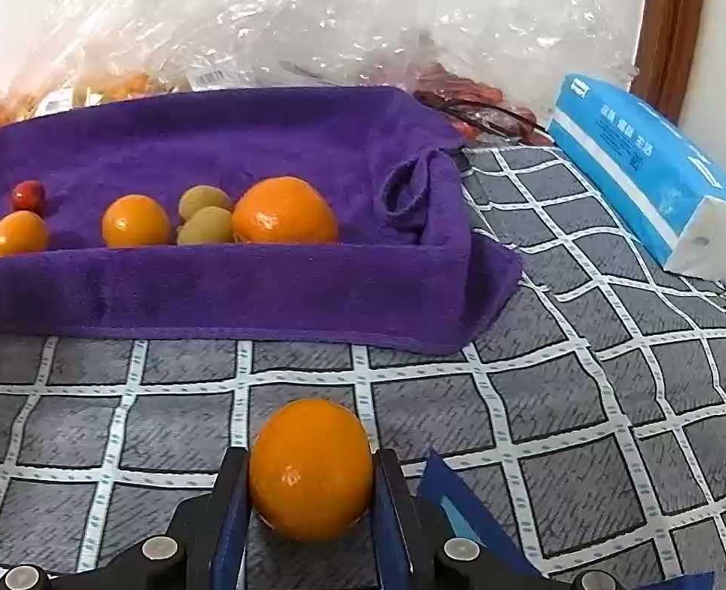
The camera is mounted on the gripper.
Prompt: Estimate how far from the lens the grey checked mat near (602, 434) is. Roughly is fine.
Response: The depth is 0.14 m.

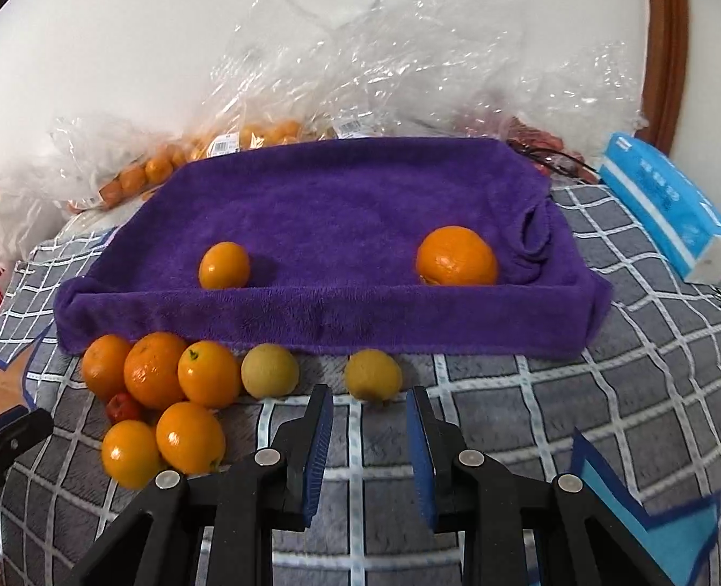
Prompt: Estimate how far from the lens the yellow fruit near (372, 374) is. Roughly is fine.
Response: The depth is 0.14 m.

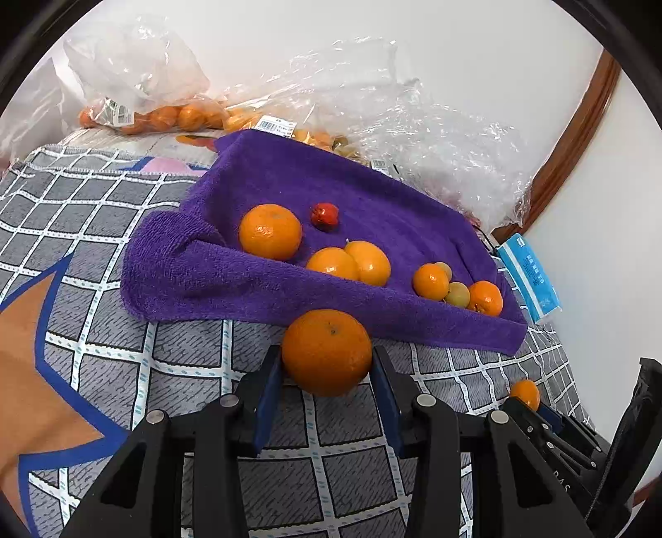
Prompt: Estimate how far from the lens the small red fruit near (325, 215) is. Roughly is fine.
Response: The depth is 0.20 m.

